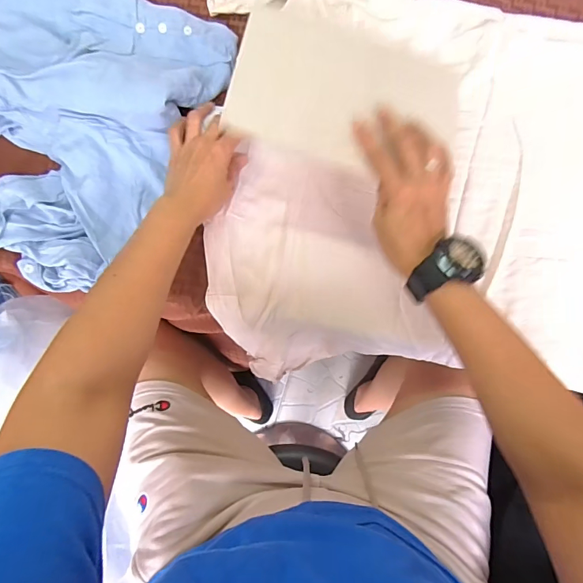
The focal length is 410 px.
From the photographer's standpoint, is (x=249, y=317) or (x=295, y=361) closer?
(x=249, y=317)

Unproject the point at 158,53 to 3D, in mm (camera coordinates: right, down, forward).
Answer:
(-179, -314, 565)

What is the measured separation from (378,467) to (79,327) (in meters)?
0.42

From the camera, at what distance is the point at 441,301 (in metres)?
0.38

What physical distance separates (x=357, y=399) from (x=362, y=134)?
705mm

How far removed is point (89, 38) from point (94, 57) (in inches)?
2.40

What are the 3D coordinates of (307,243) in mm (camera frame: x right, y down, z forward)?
(18, -56, 509)

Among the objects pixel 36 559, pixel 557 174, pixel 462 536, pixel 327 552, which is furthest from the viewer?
pixel 557 174

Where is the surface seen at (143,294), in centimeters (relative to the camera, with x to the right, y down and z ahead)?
(-13.1, 0.5, 35.4)

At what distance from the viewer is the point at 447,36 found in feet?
1.97

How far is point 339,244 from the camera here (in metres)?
0.51

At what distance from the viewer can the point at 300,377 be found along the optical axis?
42.86 inches

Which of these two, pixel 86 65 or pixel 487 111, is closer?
pixel 86 65

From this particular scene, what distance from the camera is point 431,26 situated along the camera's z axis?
1.973 feet

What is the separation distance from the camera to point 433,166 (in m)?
0.41

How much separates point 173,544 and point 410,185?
45.8 cm

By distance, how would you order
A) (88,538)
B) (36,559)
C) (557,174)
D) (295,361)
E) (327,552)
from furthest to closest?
(295,361)
(557,174)
(327,552)
(88,538)
(36,559)

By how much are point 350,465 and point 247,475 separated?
5.71 inches

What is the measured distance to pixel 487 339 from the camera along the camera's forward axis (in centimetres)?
35.1

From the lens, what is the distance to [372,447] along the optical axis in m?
0.56

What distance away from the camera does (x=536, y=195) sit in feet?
1.79

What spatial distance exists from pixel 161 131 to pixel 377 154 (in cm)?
26.7

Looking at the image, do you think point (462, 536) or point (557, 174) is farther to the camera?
point (557, 174)
